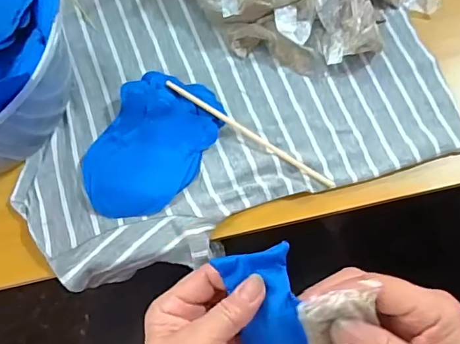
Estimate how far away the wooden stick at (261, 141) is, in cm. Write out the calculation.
Endpoints: (166, 82), (335, 188)
True size ~ 17.0 cm
Size in the image = sqrt((335 - 166)**2 + (188 - 82)**2) = 199 px
Focal length ~ 460 px
Distance = focal length * true size / size in the image = 460 * 17.0 / 199 = 39.3 cm
